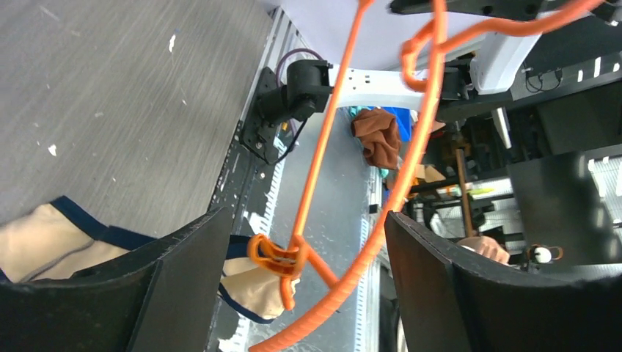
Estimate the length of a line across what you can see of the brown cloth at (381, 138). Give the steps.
Real size ≈ 12.8 cm
Edge pixels: (359, 138), (400, 138)
Size in the image = 400 - 359 = 41 px
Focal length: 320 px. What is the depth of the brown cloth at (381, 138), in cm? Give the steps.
Distance from the camera = focal length * real size / size in the image = 320 * 12.8 / 41 = 99.9 cm
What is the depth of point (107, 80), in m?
0.376
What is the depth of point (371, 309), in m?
0.808
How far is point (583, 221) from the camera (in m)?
3.077
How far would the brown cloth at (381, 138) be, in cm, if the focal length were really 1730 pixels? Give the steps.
Distance from the camera = focal length * real size / size in the image = 1730 * 12.8 / 41 = 540.1 cm
